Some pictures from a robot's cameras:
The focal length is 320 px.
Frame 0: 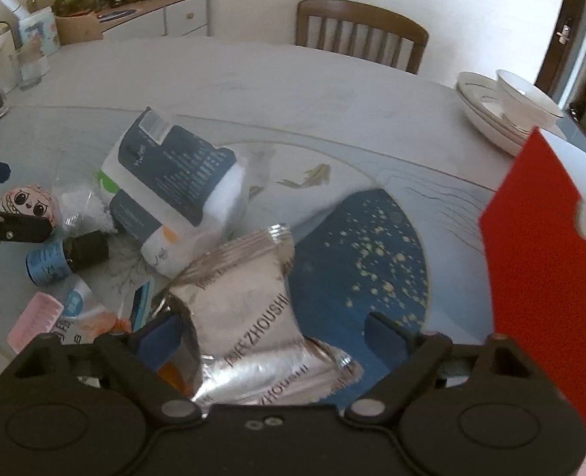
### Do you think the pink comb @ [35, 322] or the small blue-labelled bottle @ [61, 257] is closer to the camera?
The pink comb sits closer.

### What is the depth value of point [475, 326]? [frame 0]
Roughly 0.195 m.

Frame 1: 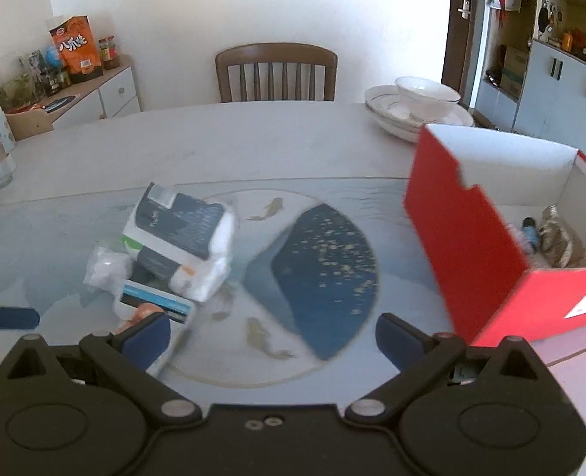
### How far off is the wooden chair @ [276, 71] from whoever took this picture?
The wooden chair @ [276, 71] sits about 1.111 m away.

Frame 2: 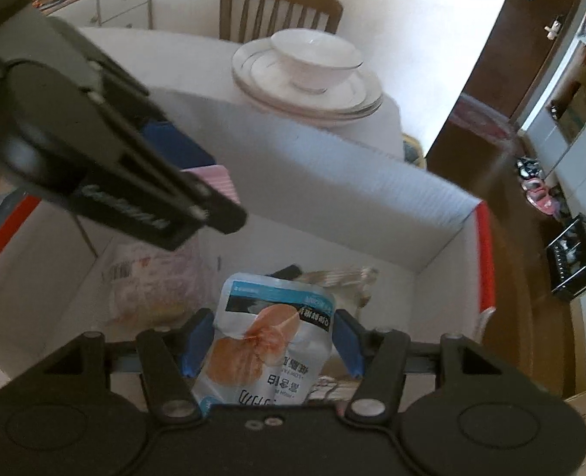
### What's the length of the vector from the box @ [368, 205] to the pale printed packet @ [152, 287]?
Just about 0.164 m.

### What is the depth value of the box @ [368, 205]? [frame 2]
0.238 m.

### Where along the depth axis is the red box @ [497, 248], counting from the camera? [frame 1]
It's 0.191 m away.

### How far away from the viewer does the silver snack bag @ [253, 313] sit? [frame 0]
Depth: 0.148 m.

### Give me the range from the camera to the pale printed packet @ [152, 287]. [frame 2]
Roughly 0.188 m.

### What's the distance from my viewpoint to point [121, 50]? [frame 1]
0.999 m, roughly.

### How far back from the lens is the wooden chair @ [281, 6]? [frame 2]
It's 0.904 m away.

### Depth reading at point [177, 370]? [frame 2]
0.069 m.

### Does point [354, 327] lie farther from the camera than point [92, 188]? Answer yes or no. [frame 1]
no

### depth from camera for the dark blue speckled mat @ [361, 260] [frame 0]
I'd estimate 0.222 m.

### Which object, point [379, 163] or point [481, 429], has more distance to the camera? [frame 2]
Probably point [379, 163].

